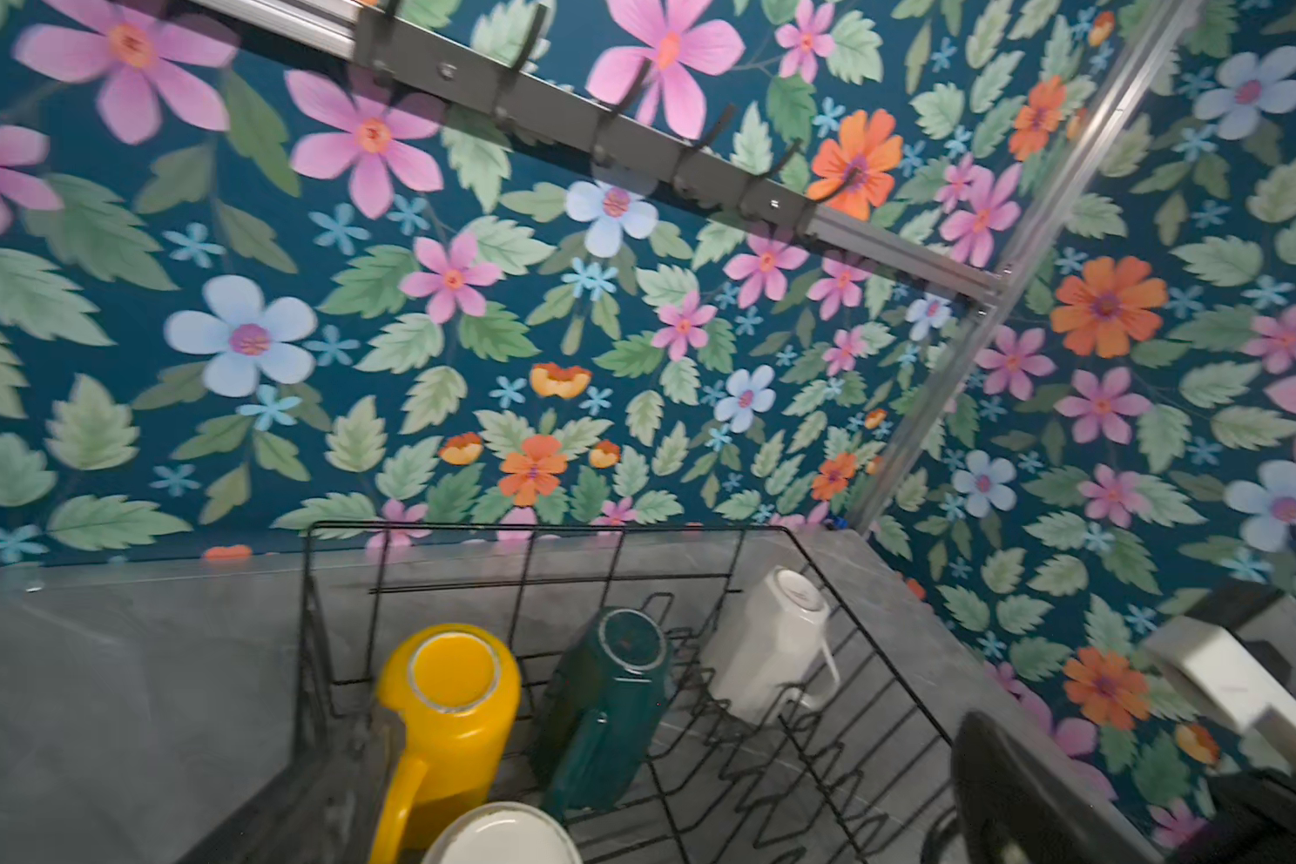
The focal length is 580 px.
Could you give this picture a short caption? Colourful mugs dry in a black wire rack against a bold floral wall.
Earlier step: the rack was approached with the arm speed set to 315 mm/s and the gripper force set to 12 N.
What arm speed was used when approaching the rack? 315 mm/s
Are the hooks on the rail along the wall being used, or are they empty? The hooks look empty, with nothing hanging from them.
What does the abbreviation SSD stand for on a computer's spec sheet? Solid-state drive
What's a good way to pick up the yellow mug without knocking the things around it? Grip it gently around the body or by its handle and lift it straight up until it clears the rack.
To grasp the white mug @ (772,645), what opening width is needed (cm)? 11.9 cm
